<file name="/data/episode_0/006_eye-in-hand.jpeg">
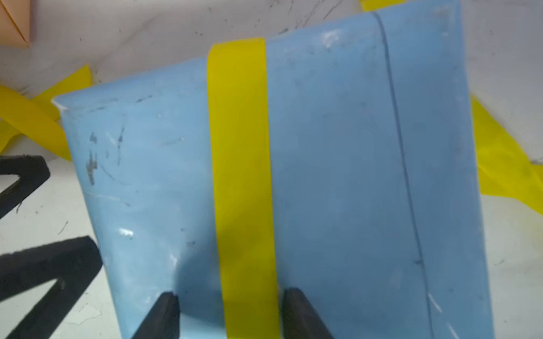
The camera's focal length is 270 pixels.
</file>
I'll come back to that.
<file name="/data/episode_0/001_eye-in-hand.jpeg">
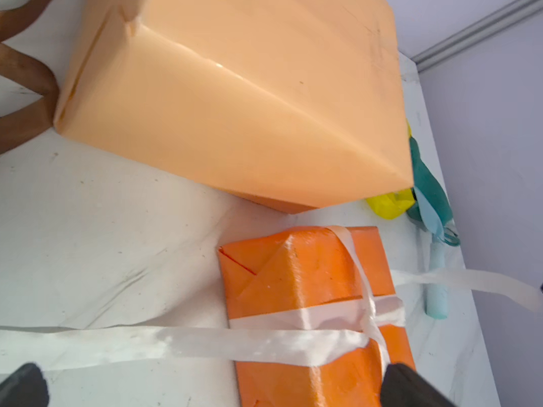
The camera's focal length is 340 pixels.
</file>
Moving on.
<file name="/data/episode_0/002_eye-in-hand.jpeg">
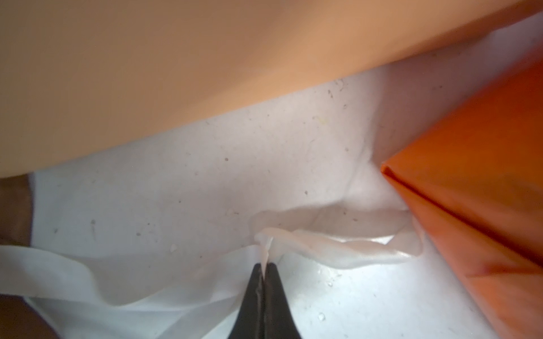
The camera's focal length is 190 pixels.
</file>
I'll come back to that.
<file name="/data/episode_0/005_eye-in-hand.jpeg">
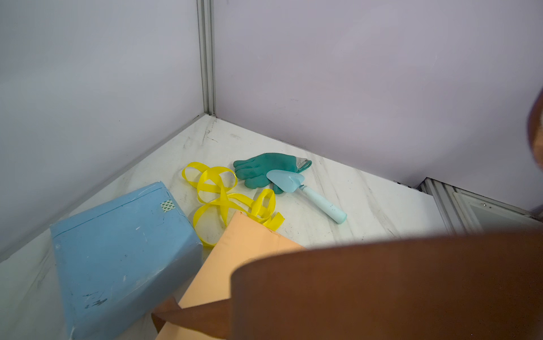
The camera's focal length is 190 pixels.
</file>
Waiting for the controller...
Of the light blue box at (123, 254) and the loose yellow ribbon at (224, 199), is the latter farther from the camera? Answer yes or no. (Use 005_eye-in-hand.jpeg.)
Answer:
yes
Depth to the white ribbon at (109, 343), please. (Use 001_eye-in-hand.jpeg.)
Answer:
21.1cm
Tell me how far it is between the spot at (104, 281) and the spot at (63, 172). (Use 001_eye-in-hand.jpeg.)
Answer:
7.4cm
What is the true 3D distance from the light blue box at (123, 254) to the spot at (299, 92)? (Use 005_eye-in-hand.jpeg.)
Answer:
52.4cm
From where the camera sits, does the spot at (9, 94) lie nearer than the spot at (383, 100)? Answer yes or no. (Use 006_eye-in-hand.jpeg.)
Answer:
no
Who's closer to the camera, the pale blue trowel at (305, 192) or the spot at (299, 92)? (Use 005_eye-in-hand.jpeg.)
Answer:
the pale blue trowel at (305, 192)
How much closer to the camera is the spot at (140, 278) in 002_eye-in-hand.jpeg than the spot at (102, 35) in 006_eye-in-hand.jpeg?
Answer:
5.5cm
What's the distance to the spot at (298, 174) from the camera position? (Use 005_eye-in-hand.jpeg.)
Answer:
45.7cm
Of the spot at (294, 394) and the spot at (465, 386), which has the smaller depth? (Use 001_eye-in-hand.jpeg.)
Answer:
the spot at (294, 394)
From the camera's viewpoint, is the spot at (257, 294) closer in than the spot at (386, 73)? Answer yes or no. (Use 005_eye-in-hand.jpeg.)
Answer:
yes
